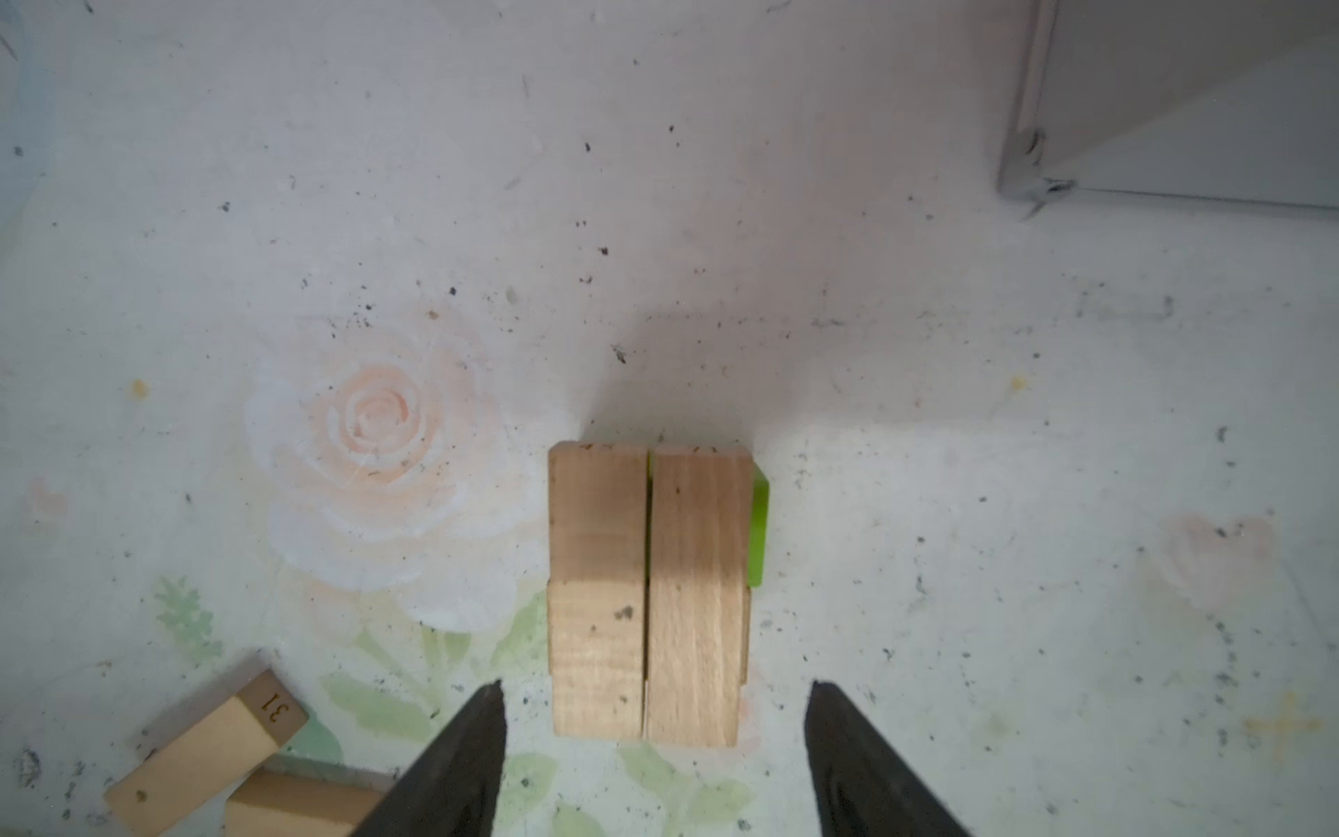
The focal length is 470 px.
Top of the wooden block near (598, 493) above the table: 4.4 centimeters.
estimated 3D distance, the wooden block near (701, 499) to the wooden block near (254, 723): 18.5 centimeters.
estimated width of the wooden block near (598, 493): 2.6 centimeters.
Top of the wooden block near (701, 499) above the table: 4.4 centimeters.
